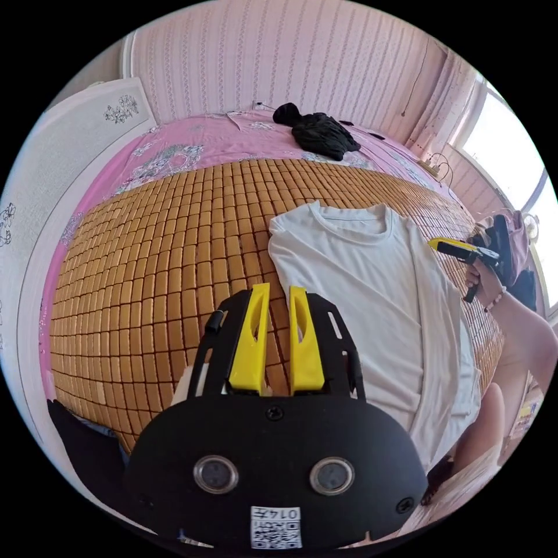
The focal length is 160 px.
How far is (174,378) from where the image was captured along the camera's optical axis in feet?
0.580

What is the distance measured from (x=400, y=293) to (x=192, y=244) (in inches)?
16.07

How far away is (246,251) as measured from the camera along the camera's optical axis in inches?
10.73

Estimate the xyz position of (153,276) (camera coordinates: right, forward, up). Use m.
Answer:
(-0.222, 0.232, 0.013)

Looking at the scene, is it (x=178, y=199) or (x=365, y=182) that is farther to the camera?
(x=365, y=182)

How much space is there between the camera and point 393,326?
24.3 centimetres

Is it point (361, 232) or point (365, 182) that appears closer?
point (361, 232)

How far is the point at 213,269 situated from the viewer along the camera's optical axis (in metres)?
0.253

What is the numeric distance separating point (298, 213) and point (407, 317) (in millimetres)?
291

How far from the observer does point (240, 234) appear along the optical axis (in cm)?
28.7

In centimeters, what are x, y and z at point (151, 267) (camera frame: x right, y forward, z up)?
(-23.4, 23.9, 3.0)

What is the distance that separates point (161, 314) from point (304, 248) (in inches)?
10.07

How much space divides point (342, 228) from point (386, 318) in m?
0.192

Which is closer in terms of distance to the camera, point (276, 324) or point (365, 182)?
point (276, 324)

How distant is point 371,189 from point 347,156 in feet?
0.897

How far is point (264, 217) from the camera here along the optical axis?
0.313 meters

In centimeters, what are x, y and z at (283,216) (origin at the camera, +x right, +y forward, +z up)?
(0.2, 29.7, 12.8)

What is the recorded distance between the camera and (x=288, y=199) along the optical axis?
0.345 metres

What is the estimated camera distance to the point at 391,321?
0.807 feet

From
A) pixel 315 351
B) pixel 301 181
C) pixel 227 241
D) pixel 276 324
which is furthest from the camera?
pixel 301 181

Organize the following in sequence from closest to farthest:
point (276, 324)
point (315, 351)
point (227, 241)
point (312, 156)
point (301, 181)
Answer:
1. point (315, 351)
2. point (276, 324)
3. point (227, 241)
4. point (301, 181)
5. point (312, 156)

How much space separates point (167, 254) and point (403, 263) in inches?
19.04

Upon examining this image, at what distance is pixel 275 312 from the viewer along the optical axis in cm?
23.5
